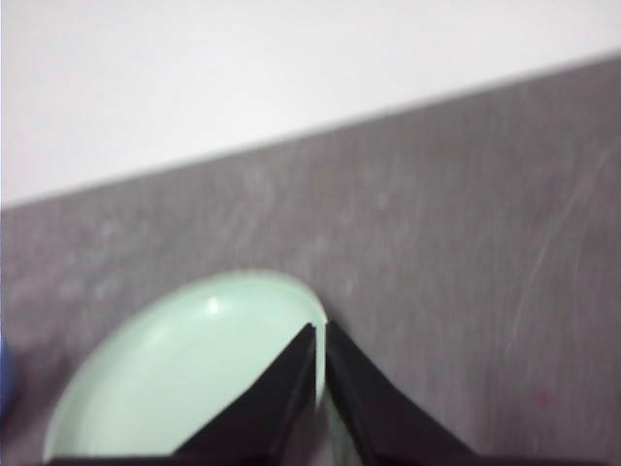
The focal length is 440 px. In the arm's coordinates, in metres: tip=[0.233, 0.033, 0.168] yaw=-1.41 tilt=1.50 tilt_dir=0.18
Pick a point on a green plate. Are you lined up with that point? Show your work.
Green plate: pixel (184, 375)
Going straight down, the gripper lands: below the picture
Offset right in the picture ≈ -0.150 m
Offset up in the picture ≈ 0.158 m
Picture right, in the arm's axes = (cos(yaw), sin(yaw)) = (cos(-1.41), sin(-1.41)) = (0.160, -0.987)
Picture up, in the arm's axes = (-sin(yaw), cos(yaw)) = (0.987, 0.160)
Move = offset right × picture right + offset up × picture up = -0.150 × (0.160, -0.987) + 0.158 × (0.987, 0.160) = (0.132, 0.173) m
Goal = tip + move = (0.233, 0.033) + (0.132, 0.173) = (0.365, 0.206) m
Length of the move = √(0.132² + 0.173²) = 0.218 m
Lined up (within 0.02 m)? 0.218 ≥ 0.02, so no
